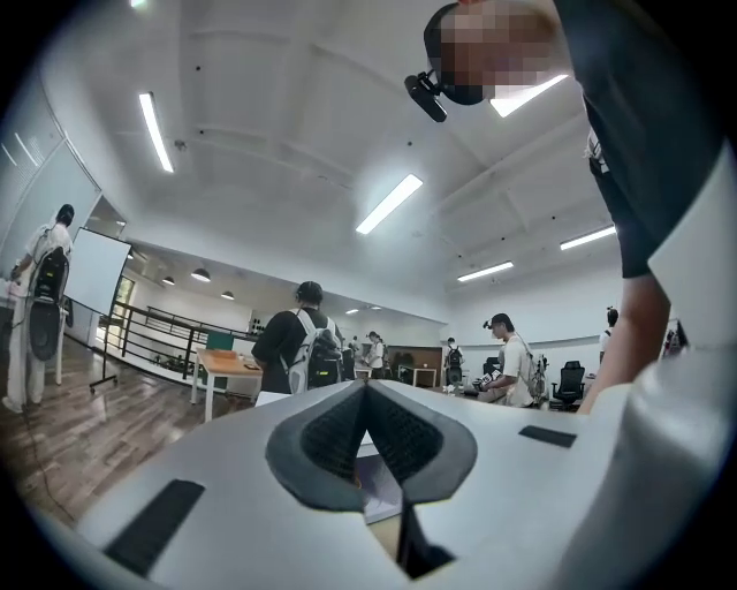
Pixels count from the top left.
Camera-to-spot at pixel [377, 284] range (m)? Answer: 4.15
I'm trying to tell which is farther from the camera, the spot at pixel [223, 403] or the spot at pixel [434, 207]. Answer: spot at pixel [434, 207]
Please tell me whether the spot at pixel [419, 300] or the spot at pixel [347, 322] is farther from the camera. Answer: spot at pixel [347, 322]
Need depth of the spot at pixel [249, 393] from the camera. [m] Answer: 2.45
